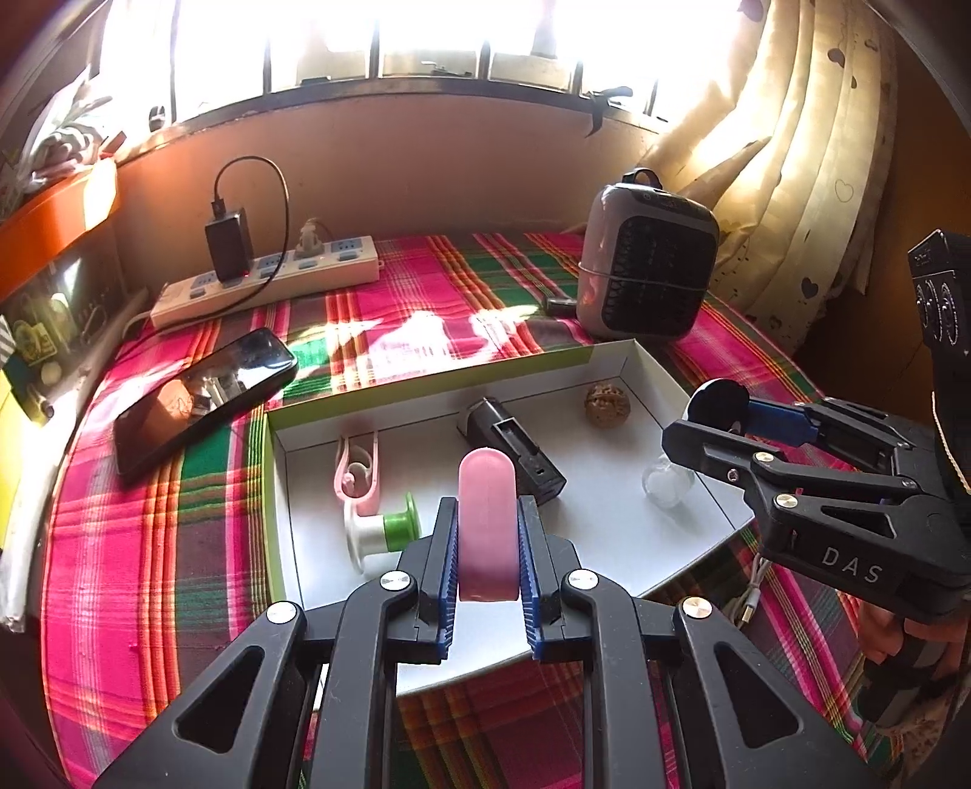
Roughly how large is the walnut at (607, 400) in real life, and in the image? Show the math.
Physical span ≈ 2.8 cm
Endpoints: (607, 383), (607, 428)
Apparent span = 428 − 383 = 45 px
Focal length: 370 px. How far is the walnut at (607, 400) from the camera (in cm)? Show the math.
Distance from the camera = focal length × physical span ÷ apparent span = 370 × 2.8 ÷ 45 = 23.0 cm
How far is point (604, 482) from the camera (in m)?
0.203
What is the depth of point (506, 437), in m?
0.191
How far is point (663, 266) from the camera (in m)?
0.250
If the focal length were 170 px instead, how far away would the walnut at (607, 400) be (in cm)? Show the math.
Distance from the camera = focal length × physical span ÷ apparent span = 170 × 2.8 ÷ 45 = 10.6 cm
